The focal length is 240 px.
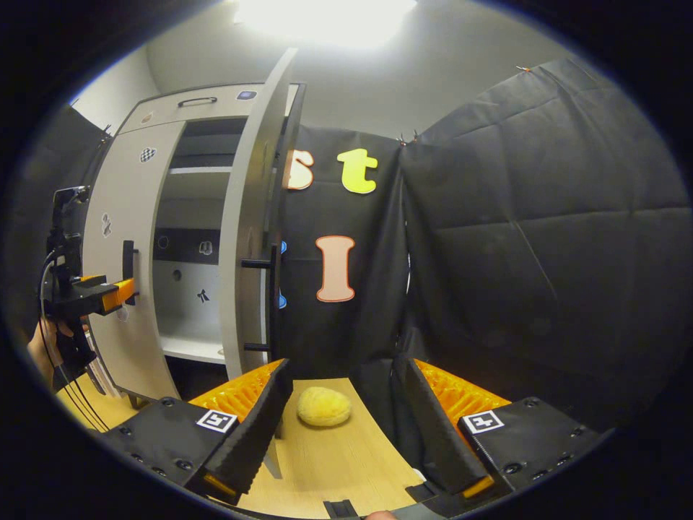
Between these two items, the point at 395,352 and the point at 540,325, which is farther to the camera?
the point at 395,352

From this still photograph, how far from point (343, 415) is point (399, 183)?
1071 mm

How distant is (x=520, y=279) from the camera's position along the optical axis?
444mm

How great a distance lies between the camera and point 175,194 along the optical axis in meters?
0.514

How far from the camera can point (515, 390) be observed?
38.7 centimetres

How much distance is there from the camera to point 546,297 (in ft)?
1.209

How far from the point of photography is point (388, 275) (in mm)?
1002

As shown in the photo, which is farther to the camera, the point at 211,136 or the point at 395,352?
the point at 395,352

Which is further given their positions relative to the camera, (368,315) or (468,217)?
(368,315)

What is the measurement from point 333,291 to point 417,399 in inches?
34.98

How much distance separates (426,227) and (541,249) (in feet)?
1.571

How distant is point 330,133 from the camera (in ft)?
3.217

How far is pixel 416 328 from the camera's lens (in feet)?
3.040

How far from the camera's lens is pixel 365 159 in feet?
3.293

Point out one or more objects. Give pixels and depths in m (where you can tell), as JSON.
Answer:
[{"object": "yellow fuzzy ball", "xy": [325, 406], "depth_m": 0.544}, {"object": "wooden floor", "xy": [335, 461]}]

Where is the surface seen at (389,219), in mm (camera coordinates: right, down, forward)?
(192, -204, 1011)

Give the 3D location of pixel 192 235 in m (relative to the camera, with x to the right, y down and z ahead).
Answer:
(-0.493, -0.093, 0.618)

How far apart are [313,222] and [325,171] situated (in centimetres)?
27.3
